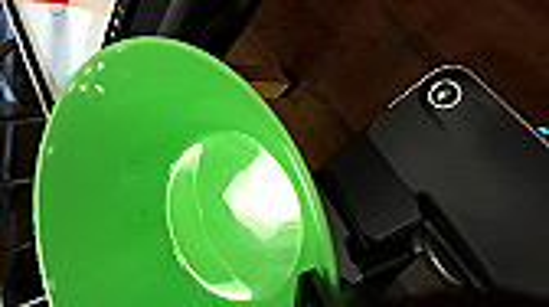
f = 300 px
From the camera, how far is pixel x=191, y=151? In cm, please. 19 cm
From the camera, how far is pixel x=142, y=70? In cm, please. 15 cm
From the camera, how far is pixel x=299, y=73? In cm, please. 109 cm
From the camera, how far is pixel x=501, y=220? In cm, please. 52 cm
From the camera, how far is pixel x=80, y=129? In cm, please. 17 cm
